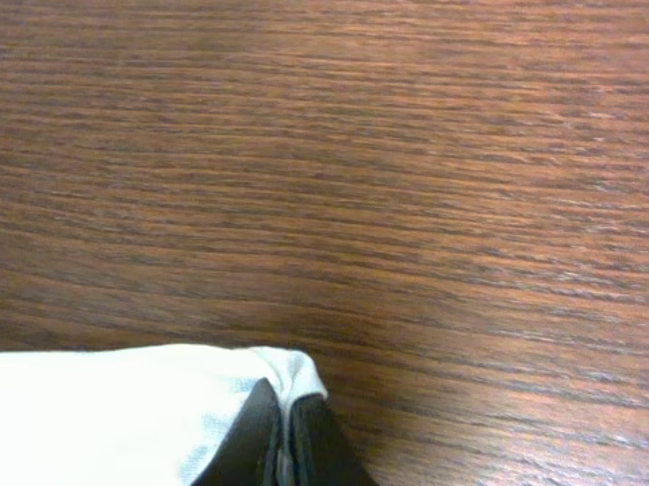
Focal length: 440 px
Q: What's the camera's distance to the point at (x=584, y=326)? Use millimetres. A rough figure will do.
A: The point at (x=584, y=326) appears at a camera distance of 99 mm.
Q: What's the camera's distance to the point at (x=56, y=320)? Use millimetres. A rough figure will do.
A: The point at (x=56, y=320) appears at a camera distance of 110 mm.
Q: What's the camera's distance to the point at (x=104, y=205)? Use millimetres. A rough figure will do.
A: The point at (x=104, y=205) appears at a camera distance of 111 mm.
